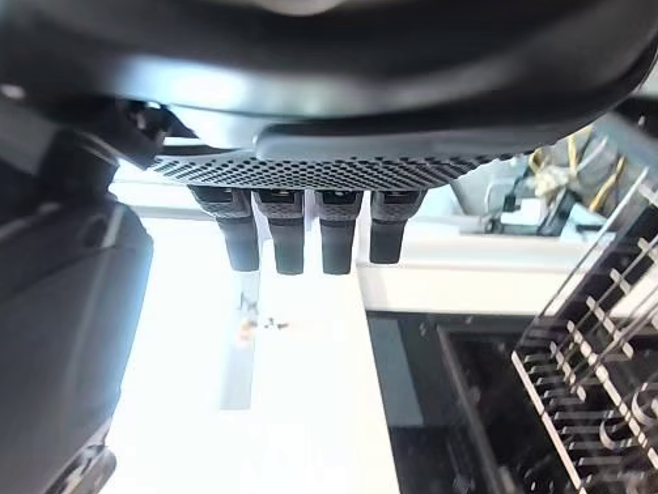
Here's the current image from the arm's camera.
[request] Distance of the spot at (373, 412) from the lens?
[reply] about 40.6 centimeters
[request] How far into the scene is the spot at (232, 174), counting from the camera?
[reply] about 9.1 centimeters
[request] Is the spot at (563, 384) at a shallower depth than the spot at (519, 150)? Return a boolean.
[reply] false
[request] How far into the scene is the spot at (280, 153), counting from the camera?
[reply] about 6.8 centimeters
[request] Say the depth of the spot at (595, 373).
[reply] about 49.7 centimeters
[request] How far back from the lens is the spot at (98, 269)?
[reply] about 6.0 centimeters
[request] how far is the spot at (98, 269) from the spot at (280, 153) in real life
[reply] about 3.4 centimeters
